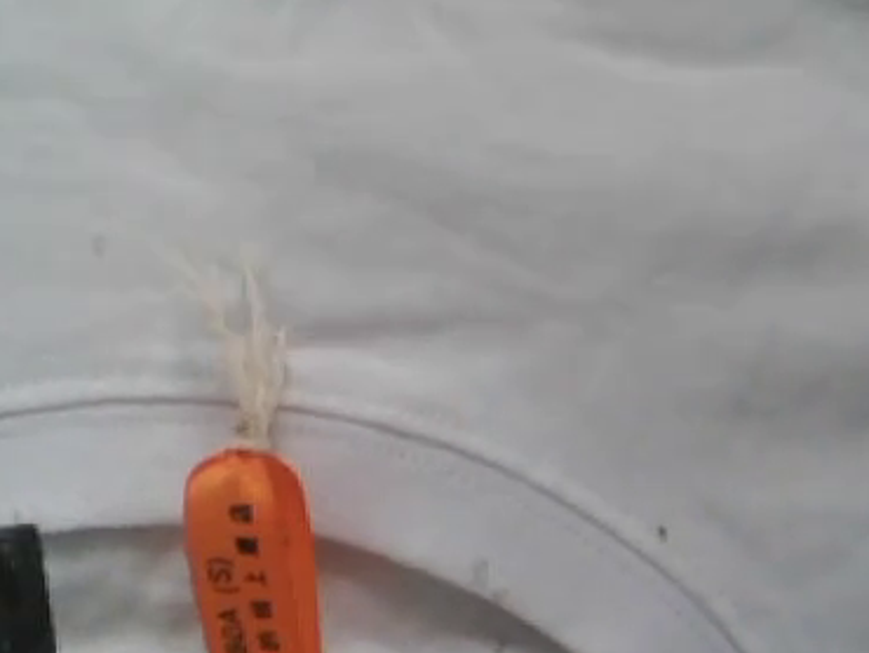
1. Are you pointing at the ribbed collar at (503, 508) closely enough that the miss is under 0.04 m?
yes
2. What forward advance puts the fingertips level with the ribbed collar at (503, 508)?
about 4.7 cm
